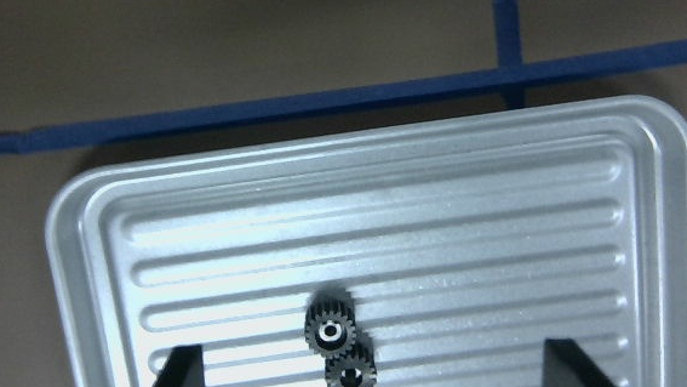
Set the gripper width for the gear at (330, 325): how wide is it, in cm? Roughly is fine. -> About 2 centimeters
